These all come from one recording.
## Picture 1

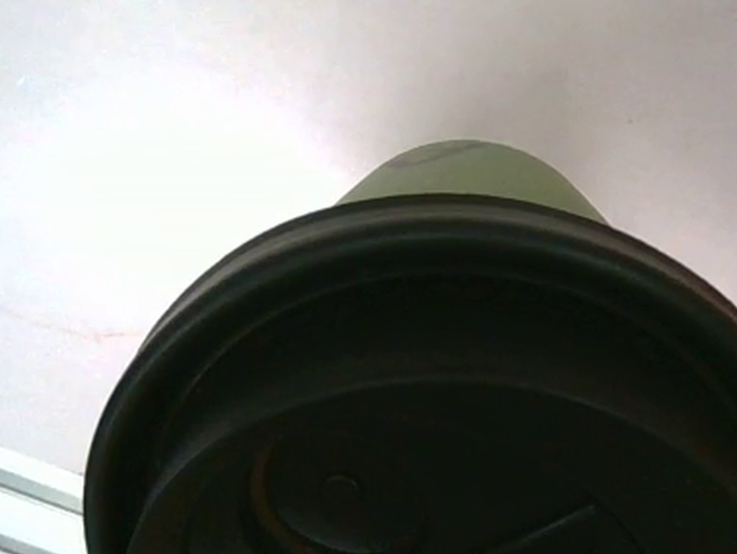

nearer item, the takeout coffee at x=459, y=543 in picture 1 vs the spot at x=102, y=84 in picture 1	takeout coffee at x=459, y=543 in picture 1
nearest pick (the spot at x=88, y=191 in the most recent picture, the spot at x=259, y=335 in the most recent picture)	spot at x=259, y=335 in the most recent picture
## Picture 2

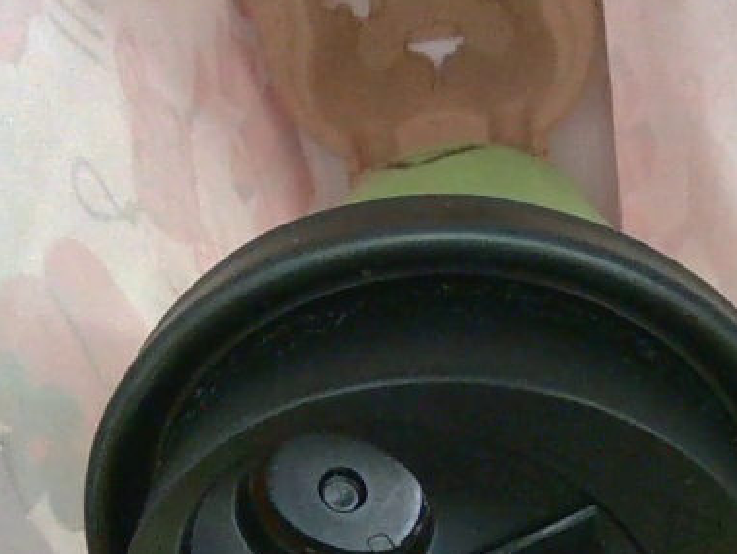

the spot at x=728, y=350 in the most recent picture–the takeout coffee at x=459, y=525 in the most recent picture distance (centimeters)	3.1
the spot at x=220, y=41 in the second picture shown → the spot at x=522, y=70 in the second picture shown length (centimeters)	9.9
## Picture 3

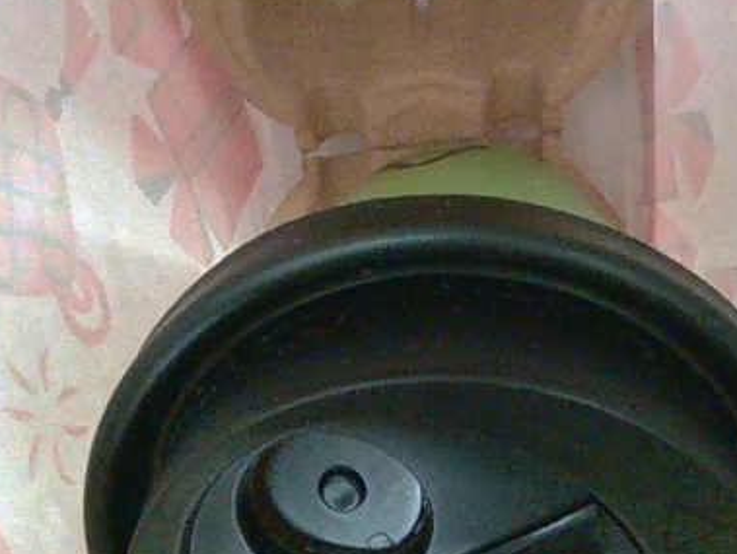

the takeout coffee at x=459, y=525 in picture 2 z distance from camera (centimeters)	7.0
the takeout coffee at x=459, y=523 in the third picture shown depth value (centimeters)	6.9
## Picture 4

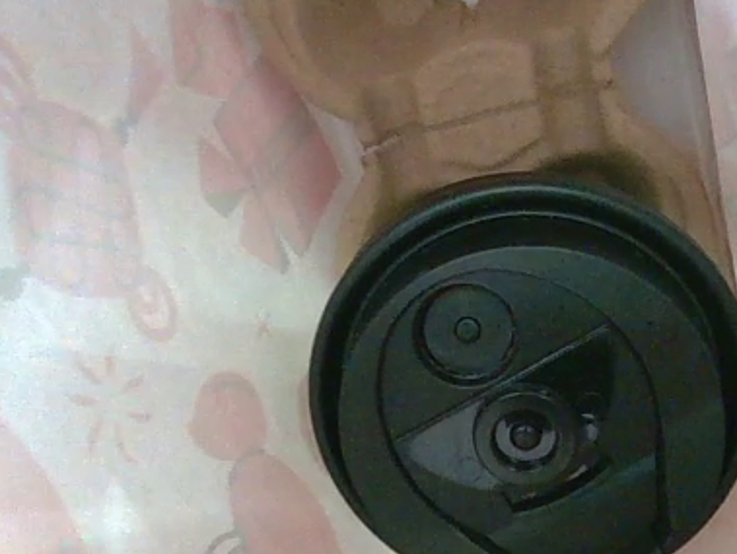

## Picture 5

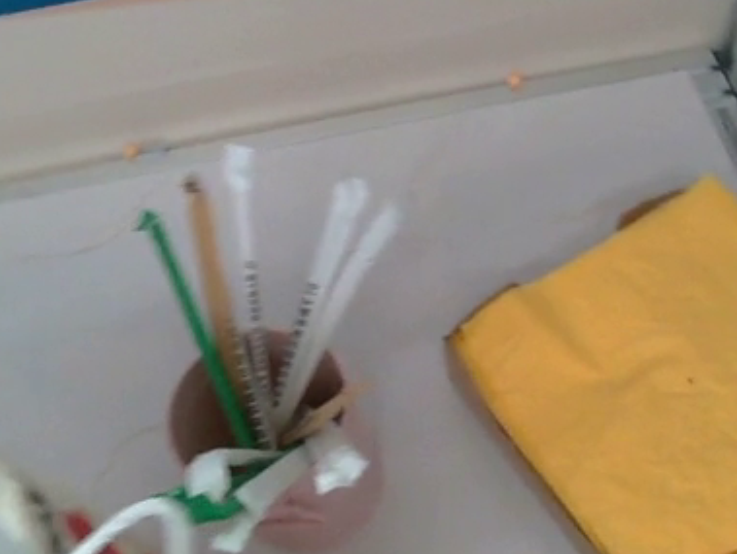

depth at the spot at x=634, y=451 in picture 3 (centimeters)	6.2
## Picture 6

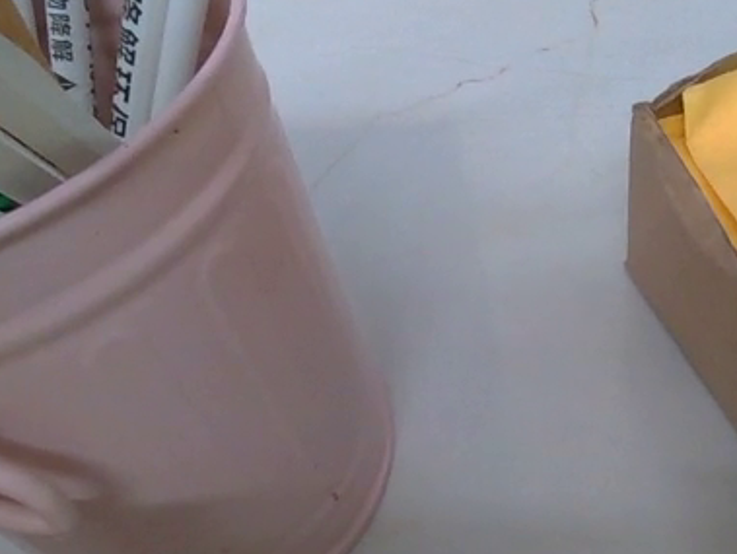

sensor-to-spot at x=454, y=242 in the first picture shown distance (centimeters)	7.1
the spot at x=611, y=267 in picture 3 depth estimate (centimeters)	6.9
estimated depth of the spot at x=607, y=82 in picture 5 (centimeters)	65.0
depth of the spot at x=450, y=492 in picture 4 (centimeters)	14.5
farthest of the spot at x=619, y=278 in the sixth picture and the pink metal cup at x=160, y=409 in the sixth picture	spot at x=619, y=278 in the sixth picture
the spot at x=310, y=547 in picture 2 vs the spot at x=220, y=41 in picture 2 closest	spot at x=310, y=547 in picture 2
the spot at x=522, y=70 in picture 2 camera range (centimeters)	26.4
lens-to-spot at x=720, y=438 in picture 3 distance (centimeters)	6.7
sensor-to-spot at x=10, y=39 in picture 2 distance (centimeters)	13.0
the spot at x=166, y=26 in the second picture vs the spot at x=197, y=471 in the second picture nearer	spot at x=197, y=471 in the second picture
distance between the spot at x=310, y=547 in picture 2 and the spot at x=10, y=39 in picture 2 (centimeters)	9.7
